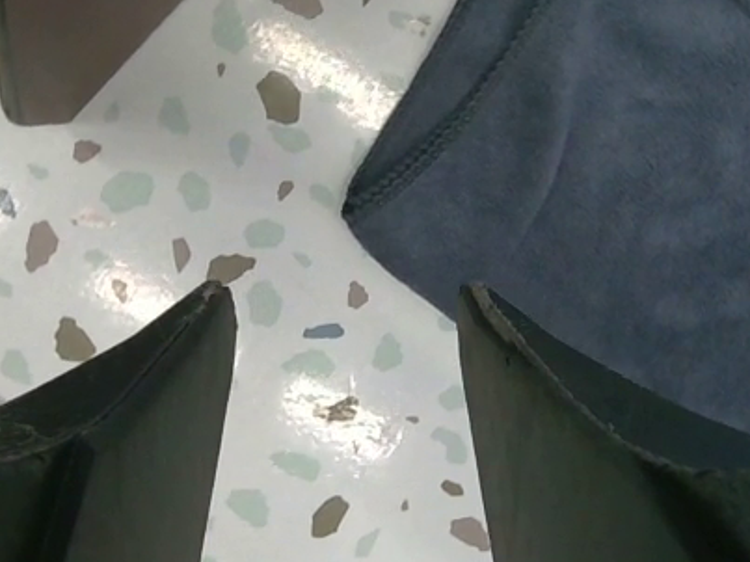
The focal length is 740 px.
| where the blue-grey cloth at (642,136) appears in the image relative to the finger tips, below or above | Above |
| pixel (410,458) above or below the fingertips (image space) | Below |
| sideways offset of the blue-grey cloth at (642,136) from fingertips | Right 0.116m |
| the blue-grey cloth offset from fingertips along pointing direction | 0.123m |
